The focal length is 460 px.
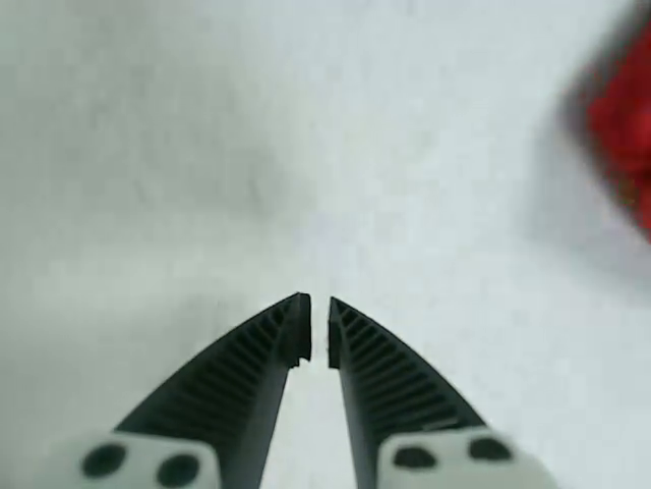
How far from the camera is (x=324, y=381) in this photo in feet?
0.556

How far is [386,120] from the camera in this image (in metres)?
0.167

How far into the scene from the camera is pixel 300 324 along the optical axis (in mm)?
119

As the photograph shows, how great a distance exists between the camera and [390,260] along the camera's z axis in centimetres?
16.9

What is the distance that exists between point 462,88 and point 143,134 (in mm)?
114

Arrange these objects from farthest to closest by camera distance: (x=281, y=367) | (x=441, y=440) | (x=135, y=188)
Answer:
1. (x=135, y=188)
2. (x=281, y=367)
3. (x=441, y=440)

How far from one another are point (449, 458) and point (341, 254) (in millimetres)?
101

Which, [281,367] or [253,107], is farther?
[253,107]

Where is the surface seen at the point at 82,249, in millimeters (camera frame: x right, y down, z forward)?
(-87, 1, 158)

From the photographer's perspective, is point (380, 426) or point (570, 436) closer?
point (380, 426)

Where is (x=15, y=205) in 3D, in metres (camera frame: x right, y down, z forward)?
(-0.108, -0.013, 0.155)

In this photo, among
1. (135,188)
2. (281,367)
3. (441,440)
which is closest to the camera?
(441,440)

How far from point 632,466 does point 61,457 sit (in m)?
0.207

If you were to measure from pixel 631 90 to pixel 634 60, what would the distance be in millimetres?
14

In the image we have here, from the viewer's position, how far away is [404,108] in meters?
0.167

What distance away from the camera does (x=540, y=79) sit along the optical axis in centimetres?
17.1

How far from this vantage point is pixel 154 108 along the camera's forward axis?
0.519 ft

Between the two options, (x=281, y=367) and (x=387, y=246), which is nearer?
(x=281, y=367)

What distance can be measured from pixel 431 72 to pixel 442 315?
89 mm

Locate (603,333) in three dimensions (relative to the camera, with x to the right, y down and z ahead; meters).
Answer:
(0.104, 0.035, 0.179)

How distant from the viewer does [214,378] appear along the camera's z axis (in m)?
0.095

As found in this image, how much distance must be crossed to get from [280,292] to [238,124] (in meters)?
0.061

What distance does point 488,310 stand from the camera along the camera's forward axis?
17.4 centimetres
